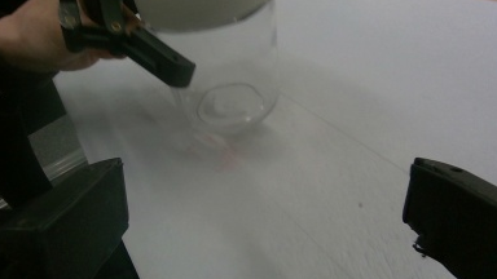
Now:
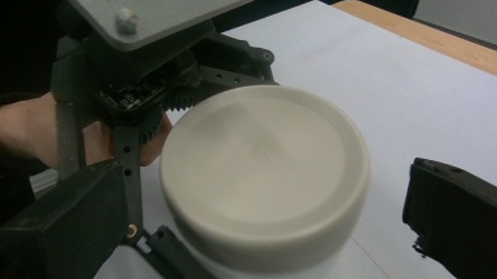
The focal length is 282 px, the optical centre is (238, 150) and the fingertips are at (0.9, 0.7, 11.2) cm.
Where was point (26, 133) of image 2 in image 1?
[19, 31]
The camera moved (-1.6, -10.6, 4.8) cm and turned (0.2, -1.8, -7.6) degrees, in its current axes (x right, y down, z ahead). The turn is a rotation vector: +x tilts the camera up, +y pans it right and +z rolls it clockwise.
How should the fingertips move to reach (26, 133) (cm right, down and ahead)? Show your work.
In image 1: (19, 31)
Lens distortion: small
With the camera's turn undone = (19, 31) rotated by (-0.2, 1.8, 7.6) degrees = (50, 8)
Disparity in y = 8 - 133 = -125 px
Pixels from centre = 8 - 150 = -142 px
Depth = (focal length * move down - pixels from centre * move ahead) / disparity = (282 * (-10.6) - (-142) * 4.8) / (-125) = (-2989.2 - (-681.6)) / (-125) = -2307.6 / (-125) = 18.5 cm
Right of the camera ≈ -14.1 cm
Down from the camera ≈ -1.1 cm
From the fingertips = (right, down, depth) - fingertips = (-14.1, -1.1, 18.5) - (0.9, 0.7, 11.2) = (-15.0, -1.8, 7.3) cm
If I closed now, would that point be between the fingertips? no
